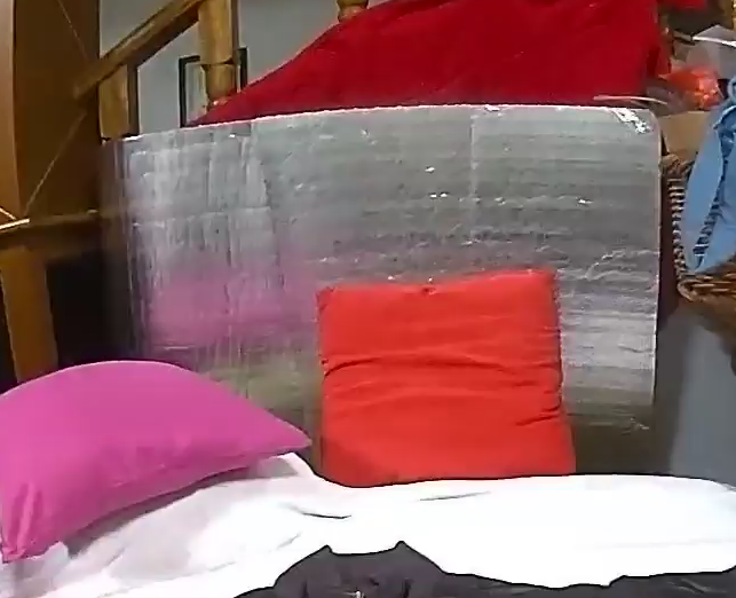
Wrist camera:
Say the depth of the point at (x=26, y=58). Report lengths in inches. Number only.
44.9

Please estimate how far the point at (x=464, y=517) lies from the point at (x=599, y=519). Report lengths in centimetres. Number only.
17.4

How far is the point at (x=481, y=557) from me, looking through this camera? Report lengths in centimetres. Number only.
74.9

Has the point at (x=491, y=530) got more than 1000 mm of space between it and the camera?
no

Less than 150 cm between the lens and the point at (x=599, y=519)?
yes

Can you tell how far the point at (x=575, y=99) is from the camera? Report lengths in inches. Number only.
47.9

